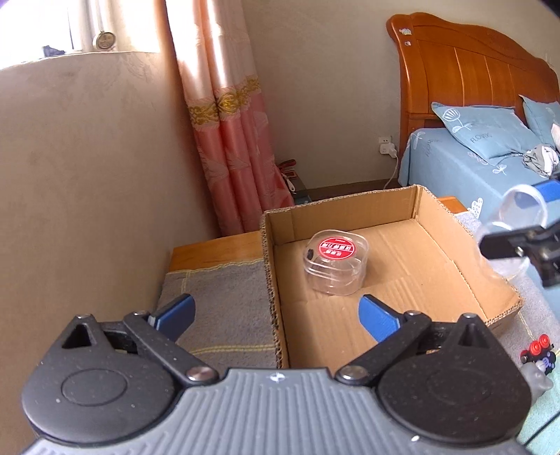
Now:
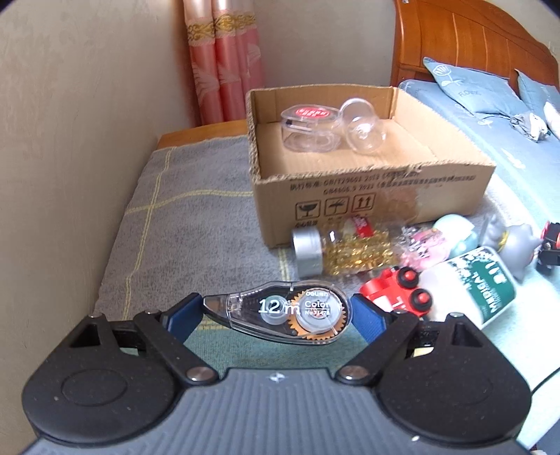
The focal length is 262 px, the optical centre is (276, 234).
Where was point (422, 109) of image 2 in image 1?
[449, 219]
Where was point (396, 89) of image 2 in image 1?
[419, 188]
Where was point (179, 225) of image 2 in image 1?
hidden
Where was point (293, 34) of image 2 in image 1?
[298, 93]
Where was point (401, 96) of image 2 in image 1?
[426, 197]
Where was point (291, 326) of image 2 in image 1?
out of view
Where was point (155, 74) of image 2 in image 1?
[159, 177]
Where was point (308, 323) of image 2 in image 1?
out of view
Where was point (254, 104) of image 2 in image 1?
[270, 227]
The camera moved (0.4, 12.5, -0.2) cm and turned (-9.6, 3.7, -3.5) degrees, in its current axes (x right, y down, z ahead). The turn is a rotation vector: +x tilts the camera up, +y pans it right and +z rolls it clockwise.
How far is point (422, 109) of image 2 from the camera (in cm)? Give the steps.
Same point in image 1: (449, 219)
Lens distortion: too large to triangulate
Estimated depth ≈ 30.6 cm
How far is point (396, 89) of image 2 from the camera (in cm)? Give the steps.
Same point in image 1: (419, 188)
Lens distortion: too large to triangulate
Estimated depth ≈ 35.6 cm
